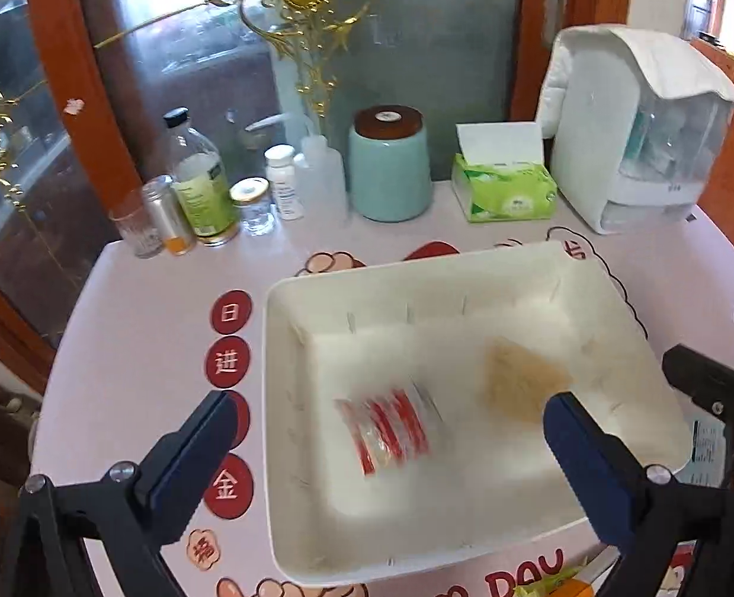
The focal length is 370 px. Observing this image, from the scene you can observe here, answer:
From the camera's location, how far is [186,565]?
23.3cm

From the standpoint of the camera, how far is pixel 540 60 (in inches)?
16.21

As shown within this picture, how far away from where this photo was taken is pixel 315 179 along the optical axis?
1.421 feet

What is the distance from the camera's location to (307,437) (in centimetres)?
30.6

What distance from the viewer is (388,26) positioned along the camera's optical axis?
0.385 m

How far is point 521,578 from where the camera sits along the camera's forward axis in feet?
0.697

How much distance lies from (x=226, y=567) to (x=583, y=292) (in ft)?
1.419

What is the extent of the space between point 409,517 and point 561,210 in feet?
1.529

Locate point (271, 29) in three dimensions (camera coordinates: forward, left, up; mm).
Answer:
(361, 128, 340)

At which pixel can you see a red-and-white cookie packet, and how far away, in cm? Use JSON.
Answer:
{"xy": [389, 426], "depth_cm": 31.3}

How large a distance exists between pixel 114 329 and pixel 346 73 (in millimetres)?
473

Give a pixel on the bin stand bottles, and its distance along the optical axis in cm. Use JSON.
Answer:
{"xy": [199, 180], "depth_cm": 40.8}

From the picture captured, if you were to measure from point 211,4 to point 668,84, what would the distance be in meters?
0.551

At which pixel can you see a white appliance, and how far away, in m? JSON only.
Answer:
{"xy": [638, 127], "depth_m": 0.314}

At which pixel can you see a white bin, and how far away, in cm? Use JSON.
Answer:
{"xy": [644, 354], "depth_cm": 24.2}

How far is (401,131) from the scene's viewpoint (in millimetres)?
402

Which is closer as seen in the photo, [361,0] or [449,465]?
[449,465]

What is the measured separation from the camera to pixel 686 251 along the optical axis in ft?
1.371

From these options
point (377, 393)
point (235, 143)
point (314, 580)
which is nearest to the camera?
point (314, 580)

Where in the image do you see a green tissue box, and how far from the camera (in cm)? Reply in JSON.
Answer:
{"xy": [501, 180], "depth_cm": 43.5}

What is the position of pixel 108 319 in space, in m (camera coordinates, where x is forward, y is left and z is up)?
(0.421, 0.367, -0.032)

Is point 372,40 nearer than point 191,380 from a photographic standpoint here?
No

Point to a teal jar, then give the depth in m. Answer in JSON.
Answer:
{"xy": [389, 163], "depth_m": 0.419}
